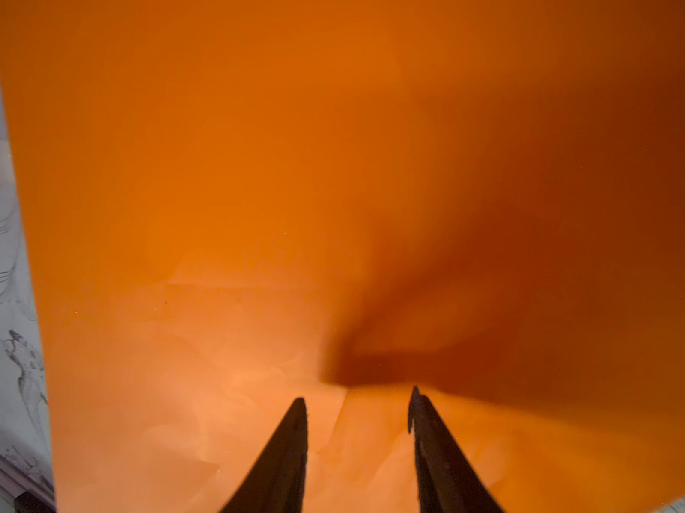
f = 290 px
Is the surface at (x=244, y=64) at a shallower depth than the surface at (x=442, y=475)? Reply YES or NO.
NO
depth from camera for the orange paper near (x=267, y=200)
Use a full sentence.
The orange paper near (x=267, y=200) appears at a camera distance of 9.8cm.
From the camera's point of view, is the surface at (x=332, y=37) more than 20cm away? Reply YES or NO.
NO
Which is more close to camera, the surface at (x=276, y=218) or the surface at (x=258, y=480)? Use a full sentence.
Of the two, the surface at (x=276, y=218) and the surface at (x=258, y=480), the one nearest the camera is the surface at (x=258, y=480).
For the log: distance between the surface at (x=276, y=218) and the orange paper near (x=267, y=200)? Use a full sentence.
The Euclidean distance from the surface at (x=276, y=218) to the orange paper near (x=267, y=200) measures 0.6cm.
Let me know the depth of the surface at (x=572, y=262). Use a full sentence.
The camera is separated from the surface at (x=572, y=262) by 8.6cm.
